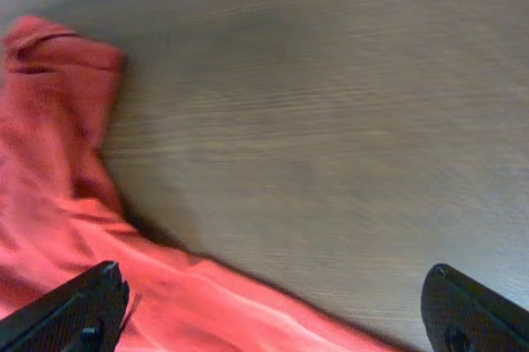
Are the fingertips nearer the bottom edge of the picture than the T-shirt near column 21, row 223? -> Yes.
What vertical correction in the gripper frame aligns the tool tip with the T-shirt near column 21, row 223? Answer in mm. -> Down 104 mm.
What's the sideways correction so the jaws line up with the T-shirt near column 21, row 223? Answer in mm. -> Left 201 mm.
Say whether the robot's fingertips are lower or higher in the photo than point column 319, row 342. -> Higher.
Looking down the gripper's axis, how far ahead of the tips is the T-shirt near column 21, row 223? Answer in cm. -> 16.4 cm.
